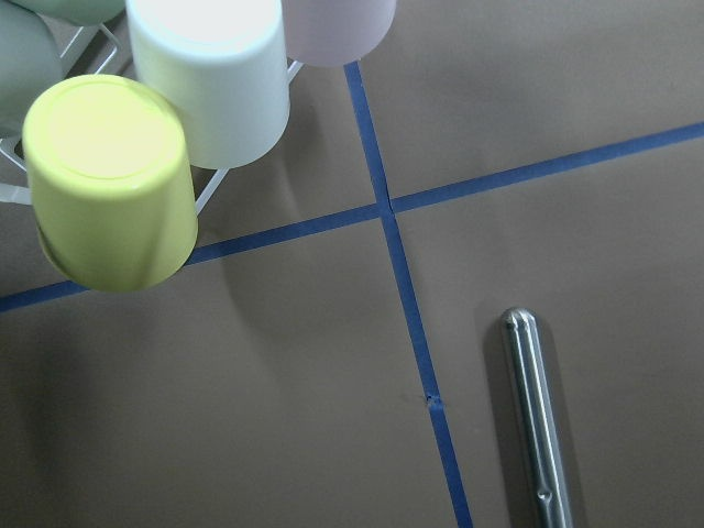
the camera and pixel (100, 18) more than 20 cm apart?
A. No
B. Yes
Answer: B.
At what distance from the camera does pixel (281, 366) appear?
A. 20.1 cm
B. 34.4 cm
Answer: B.
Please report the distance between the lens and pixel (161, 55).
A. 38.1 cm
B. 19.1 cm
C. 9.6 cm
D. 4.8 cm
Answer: B.
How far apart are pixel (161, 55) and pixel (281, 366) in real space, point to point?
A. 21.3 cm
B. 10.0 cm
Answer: A.
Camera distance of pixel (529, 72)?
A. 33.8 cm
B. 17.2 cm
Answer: A.
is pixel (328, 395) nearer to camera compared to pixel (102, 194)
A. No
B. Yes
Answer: A.
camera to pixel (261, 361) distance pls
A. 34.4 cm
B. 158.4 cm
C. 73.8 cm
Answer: A.
